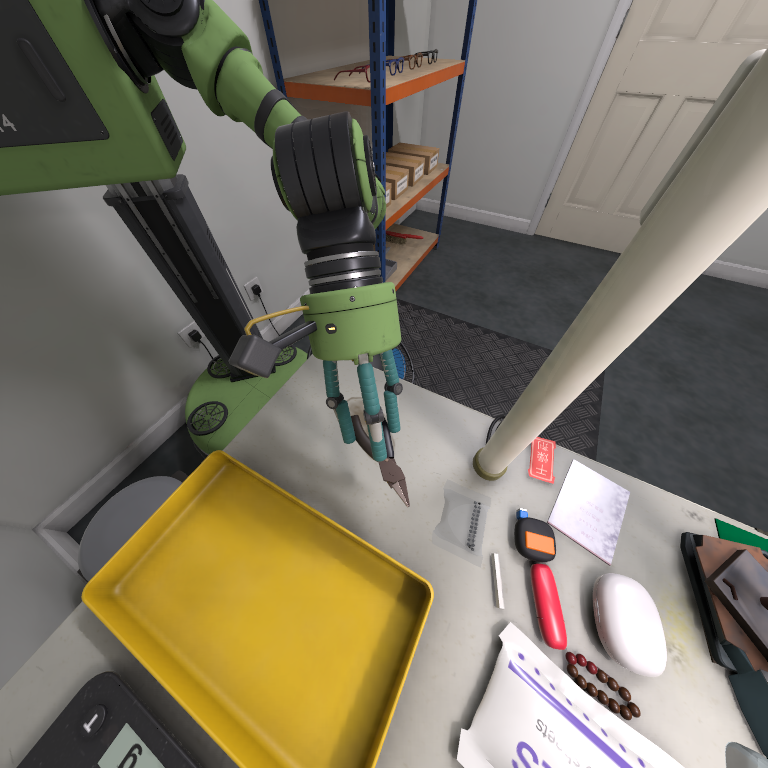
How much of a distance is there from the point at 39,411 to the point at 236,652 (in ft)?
3.450

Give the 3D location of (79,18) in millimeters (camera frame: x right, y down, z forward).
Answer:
(-358, -430, 328)

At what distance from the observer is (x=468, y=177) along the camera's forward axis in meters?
2.197

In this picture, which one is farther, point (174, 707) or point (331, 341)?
point (174, 707)

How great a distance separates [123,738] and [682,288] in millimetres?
498

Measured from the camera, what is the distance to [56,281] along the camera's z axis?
2.467ft

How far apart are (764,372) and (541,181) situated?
5.629ft

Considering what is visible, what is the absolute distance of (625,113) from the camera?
5.298ft

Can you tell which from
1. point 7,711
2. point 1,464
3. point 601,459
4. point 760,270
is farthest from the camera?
point 760,270

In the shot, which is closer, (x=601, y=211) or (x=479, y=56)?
(x=479, y=56)

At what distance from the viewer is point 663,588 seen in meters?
0.298

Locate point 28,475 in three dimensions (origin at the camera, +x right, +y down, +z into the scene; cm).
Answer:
(-109.3, 28.1, 85.7)

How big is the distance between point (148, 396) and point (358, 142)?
4.235 feet

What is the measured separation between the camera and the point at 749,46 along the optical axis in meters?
1.304

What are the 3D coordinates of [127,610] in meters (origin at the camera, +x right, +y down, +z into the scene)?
(-0.261, 0.230, 0.283)

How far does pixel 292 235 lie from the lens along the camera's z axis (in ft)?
4.631

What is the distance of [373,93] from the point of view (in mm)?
936

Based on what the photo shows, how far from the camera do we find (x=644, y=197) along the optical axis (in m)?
1.819

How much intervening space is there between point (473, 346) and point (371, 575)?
4.561ft

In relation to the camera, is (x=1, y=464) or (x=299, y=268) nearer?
(x=1, y=464)

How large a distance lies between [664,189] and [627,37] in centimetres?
241.4

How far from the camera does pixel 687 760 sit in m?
0.231

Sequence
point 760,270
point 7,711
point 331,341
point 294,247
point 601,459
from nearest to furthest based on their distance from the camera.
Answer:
point 331,341, point 7,711, point 601,459, point 294,247, point 760,270
